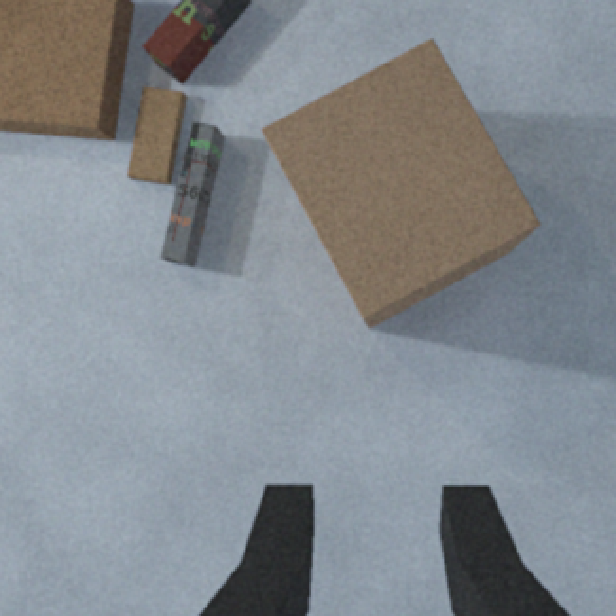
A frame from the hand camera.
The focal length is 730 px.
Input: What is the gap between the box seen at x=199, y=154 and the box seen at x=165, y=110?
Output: 10mm
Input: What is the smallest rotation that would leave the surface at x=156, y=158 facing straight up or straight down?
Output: 0°
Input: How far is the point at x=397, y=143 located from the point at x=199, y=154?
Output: 125mm
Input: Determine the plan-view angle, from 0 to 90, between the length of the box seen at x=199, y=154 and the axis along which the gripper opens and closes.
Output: 79°
